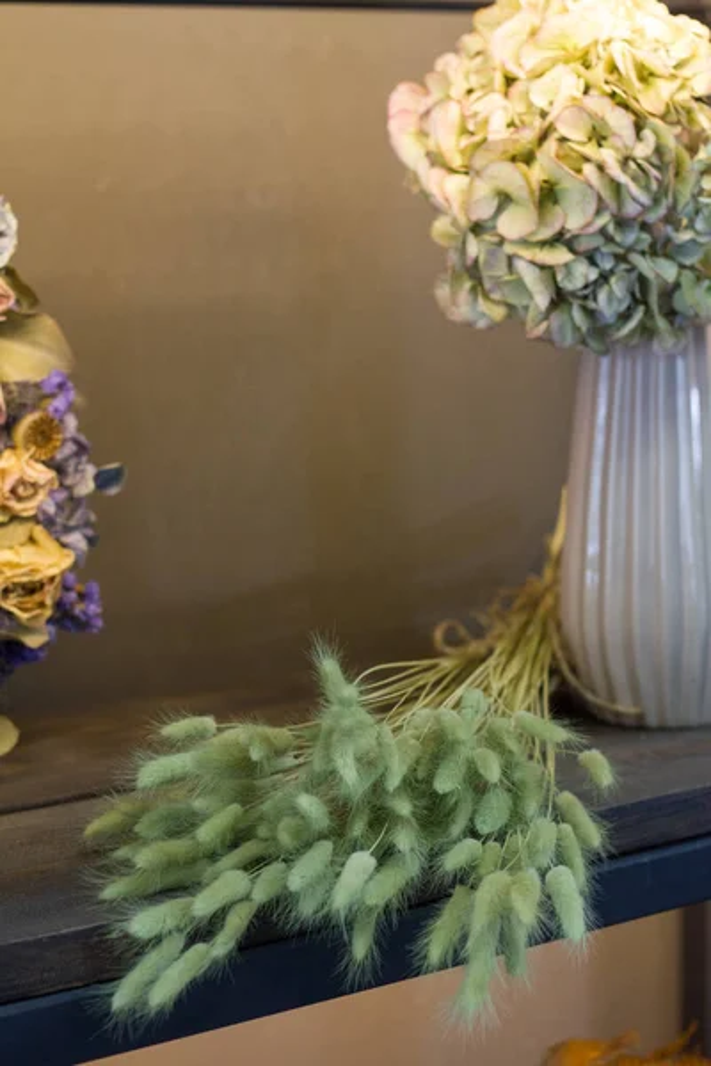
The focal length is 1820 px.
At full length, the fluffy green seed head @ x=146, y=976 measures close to 1.8 in.
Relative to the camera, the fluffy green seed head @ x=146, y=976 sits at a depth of 31.9 in.
